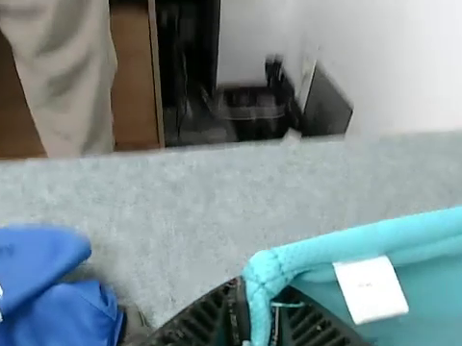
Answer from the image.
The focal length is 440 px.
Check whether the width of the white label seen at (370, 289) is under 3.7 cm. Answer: yep
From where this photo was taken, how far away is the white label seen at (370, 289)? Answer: The z-distance from the camera to the white label seen at (370, 289) is 12.8 cm.
